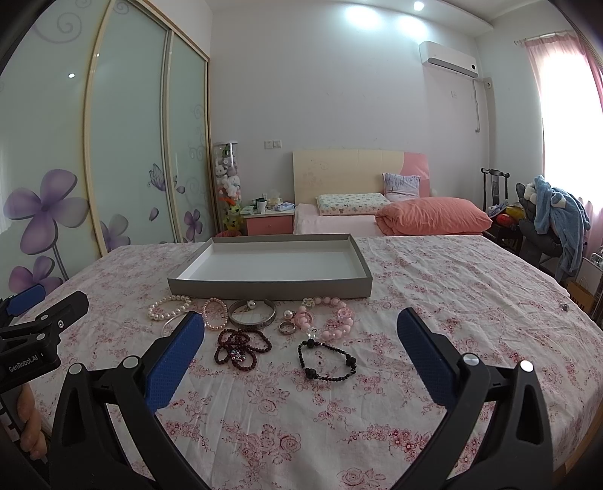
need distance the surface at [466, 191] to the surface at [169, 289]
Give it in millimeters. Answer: ~3155 mm
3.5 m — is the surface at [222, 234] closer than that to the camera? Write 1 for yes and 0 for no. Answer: 1
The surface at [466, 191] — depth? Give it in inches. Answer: ~92.5 in
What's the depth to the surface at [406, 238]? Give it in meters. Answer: ~0.563 m
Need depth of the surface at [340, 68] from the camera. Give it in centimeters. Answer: ~192.3 cm
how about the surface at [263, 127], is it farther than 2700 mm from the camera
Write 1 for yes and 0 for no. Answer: 0
